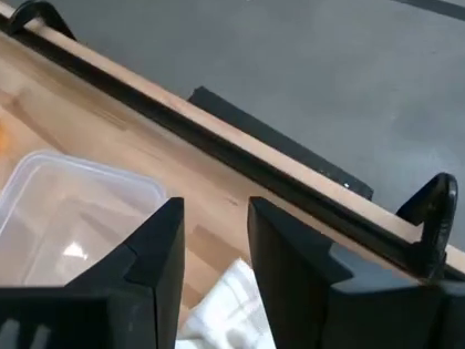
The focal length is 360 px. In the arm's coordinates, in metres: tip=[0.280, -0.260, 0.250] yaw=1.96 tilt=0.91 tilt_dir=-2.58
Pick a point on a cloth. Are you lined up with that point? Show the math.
Cloth: pixel (227, 320)
Spot straight below the gripper: (257, 309)
Offset right in the picture ≈ -0.024 m
Offset up in the picture ≈ -0.012 m
Picture right, in the arm's axes = (cos(yaw), sin(yaw)) = (cos(1.96), sin(1.96)) = (-0.379, 0.925)
Picture up, in the arm's axes = (-sin(yaw), cos(yaw)) = (-0.925, -0.379)
Move = offset right * picture right + offset up * picture up = -0.024 * (-0.379, 0.925) + (-0.012) * (-0.925, -0.379) = (0.020, -0.018) m
New position = tip + move = (0.280, -0.260) + (0.020, -0.018) = (0.300, -0.278) m
Distance to move = sqrt(0.020^2 + (-0.018)^2) = 0.027 m
Lined up (within 0.02 m)? 0.027 >= 0.02, so no
